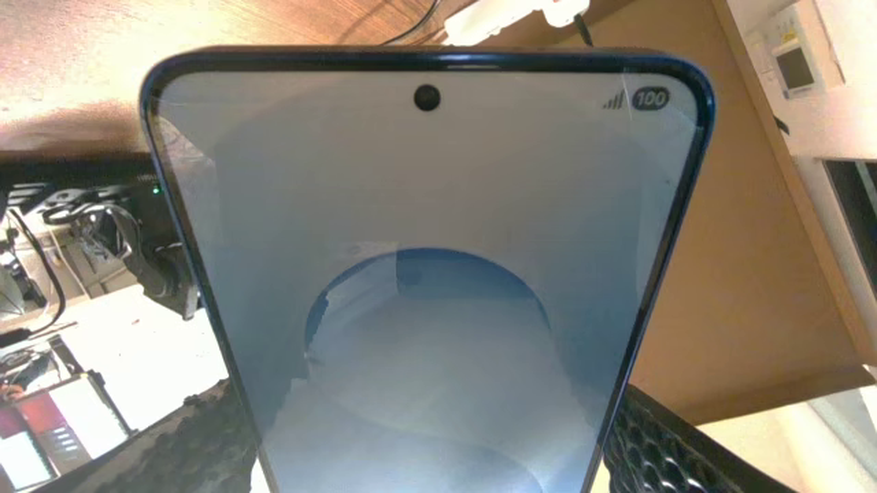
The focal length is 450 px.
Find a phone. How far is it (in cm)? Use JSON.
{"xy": [428, 196], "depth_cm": 6.4}
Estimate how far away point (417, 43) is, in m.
0.518
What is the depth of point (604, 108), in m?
0.059
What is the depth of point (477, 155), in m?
0.062
